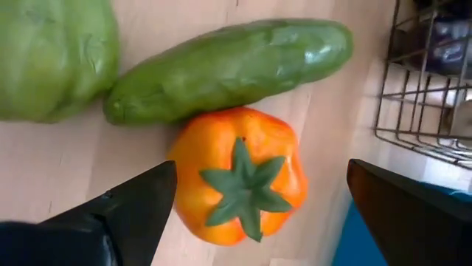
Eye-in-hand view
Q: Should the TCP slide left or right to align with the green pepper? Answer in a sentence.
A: With respect to the fingers, the green pepper is located on the left.
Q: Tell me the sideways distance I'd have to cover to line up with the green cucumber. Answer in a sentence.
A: Relative to the jaws, the side-to-side position of the green cucumber is 0.014 m left.
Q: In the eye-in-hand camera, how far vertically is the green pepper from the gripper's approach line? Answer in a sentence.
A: The vertical component of the green pepper's offset from the gripper axis, in the wrist image, is 0.052 m up.
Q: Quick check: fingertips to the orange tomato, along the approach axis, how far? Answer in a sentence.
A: The along-axis distance from the fingertips to the orange tomato works out to 0.007 m.
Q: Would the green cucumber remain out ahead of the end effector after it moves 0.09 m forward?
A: No
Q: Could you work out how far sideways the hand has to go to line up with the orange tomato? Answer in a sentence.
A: The left-right offset of the orange tomato with respect to the end effector is 0.009 m left.
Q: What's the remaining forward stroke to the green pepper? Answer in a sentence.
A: Moving straight along its axis, the tool tip reaches the level of the green pepper after 0.006 m.
